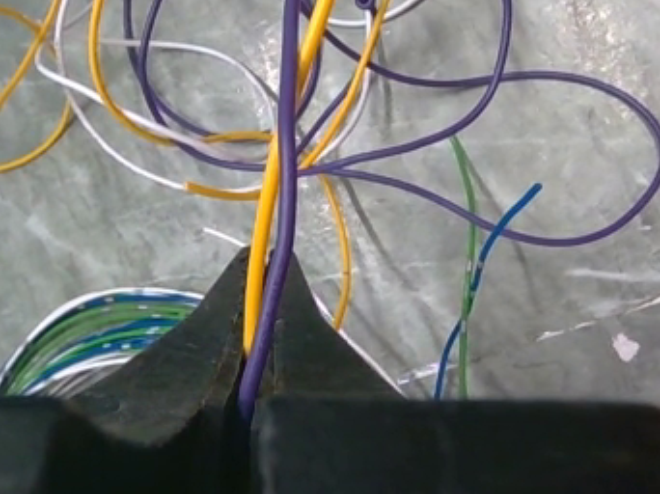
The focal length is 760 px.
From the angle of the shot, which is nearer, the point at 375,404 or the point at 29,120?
the point at 375,404

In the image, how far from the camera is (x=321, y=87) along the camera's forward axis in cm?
21.9

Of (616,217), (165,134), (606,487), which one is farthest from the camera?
(165,134)

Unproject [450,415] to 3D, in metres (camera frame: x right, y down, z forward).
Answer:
(0.005, 0.007, 0.035)

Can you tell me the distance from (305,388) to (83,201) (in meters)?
0.19

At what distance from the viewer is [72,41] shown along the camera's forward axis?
9.72 inches

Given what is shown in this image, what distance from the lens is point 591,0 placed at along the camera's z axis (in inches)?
7.70

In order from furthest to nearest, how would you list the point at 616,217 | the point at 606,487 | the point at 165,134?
the point at 165,134
the point at 616,217
the point at 606,487

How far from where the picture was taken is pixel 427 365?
21.5cm

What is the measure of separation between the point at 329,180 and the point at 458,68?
4.8cm

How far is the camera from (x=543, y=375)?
0.20 m

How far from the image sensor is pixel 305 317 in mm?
107

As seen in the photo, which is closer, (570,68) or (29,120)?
(570,68)

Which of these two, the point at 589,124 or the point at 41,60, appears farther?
the point at 41,60

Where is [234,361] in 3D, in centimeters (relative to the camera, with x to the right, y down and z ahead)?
(-1.1, 1.3, 9.0)

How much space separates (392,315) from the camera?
0.22 m

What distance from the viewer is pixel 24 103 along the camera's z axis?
254mm

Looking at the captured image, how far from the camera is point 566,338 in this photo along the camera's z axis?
20.3 cm

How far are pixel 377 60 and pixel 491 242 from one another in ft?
0.20

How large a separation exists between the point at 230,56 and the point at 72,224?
0.08 metres

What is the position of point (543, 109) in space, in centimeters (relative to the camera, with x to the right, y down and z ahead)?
(5.6, -3.7, 20.1)

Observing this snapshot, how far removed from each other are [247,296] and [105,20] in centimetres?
16.5

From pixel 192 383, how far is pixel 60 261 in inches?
7.27
